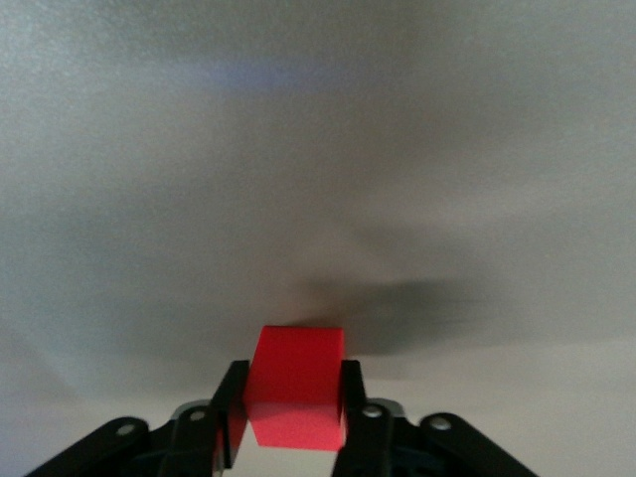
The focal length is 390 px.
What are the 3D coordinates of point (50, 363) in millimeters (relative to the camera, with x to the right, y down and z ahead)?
(-147, 67, 207)

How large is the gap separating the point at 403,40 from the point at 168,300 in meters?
0.13

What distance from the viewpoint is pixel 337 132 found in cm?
11.3

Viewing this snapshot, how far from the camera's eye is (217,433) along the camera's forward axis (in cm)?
10.8

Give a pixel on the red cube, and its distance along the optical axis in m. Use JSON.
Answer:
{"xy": [295, 386], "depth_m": 0.141}

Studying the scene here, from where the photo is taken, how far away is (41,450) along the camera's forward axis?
0.28 meters

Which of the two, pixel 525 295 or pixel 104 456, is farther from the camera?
pixel 525 295

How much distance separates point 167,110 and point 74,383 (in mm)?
185

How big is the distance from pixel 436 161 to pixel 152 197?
96 mm

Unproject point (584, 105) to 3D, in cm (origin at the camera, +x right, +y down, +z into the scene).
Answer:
(6.9, -3.5, 10.0)

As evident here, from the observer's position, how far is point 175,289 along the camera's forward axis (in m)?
0.16

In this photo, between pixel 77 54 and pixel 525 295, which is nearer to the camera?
pixel 77 54

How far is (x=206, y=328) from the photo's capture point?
173mm

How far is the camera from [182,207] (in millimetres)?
135

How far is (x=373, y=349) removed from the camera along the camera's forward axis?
0.17m

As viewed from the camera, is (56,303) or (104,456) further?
(56,303)

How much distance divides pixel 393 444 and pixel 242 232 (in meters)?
0.08

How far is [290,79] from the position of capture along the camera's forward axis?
0.10 m
